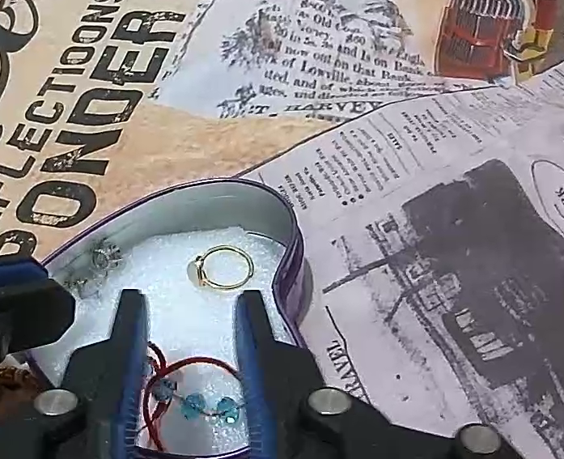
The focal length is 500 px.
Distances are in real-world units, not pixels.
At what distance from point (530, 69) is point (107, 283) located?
28.1cm

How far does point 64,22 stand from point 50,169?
0.395 ft

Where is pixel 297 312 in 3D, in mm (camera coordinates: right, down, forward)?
(5, 27, 164)

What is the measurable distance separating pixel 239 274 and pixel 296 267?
0.020 meters

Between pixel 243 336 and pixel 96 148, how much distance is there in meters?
0.161

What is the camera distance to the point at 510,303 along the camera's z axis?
0.167 metres

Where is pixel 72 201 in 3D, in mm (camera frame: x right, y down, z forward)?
(-96, -12, 216)

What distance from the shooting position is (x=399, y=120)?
226 millimetres

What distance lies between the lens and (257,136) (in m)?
0.227

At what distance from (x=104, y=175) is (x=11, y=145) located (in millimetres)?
66

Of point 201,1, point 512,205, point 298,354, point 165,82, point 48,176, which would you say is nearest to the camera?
point 298,354

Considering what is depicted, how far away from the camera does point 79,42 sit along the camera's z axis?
0.272 metres

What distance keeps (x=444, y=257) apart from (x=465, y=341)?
0.116 ft

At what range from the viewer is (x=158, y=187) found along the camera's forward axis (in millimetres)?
216

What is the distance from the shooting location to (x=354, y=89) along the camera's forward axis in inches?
10.23

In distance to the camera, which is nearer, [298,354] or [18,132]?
[298,354]

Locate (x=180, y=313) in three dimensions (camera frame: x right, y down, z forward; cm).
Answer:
(-3.1, 2.7, 15.5)

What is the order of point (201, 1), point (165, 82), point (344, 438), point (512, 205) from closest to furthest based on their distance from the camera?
point (344, 438), point (512, 205), point (165, 82), point (201, 1)

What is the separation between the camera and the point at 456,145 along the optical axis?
0.216 metres

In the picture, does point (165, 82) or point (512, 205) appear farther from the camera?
point (165, 82)

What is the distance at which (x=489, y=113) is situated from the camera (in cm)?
23.8

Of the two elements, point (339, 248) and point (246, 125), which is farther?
point (246, 125)

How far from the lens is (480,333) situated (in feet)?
0.530
